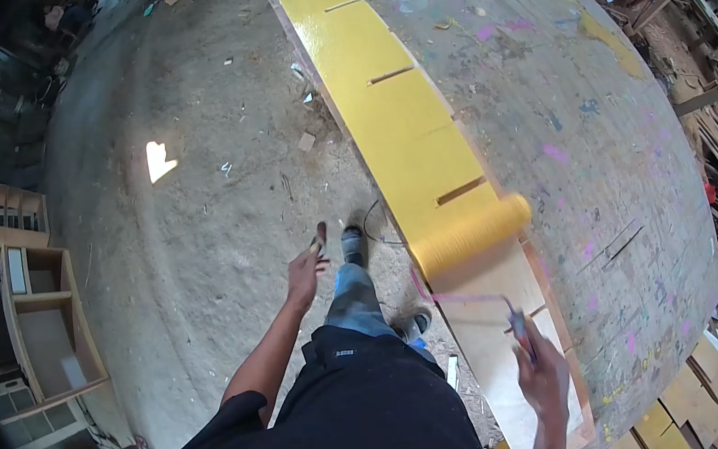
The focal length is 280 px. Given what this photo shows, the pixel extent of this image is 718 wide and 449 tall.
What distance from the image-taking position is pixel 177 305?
142.7 cm

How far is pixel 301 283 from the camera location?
53.6 cm

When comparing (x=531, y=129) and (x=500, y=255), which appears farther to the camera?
(x=531, y=129)

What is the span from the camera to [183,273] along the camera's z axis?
146.3 centimetres

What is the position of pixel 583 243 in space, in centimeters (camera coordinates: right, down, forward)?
(53.0, 4.6, 51.9)

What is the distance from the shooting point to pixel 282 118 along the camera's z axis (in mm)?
1490

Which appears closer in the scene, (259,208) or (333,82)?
(333,82)

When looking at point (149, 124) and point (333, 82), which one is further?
point (149, 124)

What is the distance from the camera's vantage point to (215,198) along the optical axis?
1493 mm

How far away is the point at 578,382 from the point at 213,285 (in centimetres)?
168.8

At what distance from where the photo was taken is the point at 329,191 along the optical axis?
1433 millimetres

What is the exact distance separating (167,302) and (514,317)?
1.847 meters

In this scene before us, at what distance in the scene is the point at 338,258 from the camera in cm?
138.1

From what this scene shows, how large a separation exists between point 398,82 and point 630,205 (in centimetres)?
70.3

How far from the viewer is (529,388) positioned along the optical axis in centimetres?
31.9

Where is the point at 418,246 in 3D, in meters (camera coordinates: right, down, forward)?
(0.100, 0.038, 0.469)

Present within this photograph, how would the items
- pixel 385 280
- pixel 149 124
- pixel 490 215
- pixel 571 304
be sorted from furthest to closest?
pixel 149 124
pixel 385 280
pixel 571 304
pixel 490 215

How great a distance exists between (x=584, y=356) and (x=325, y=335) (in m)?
0.644

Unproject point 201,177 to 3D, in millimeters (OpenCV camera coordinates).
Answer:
(-968, -282, 1525)

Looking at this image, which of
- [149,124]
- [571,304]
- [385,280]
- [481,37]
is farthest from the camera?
[149,124]

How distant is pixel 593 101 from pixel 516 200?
497 mm

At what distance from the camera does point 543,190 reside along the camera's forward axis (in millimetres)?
538

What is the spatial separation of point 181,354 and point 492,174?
1.884 metres
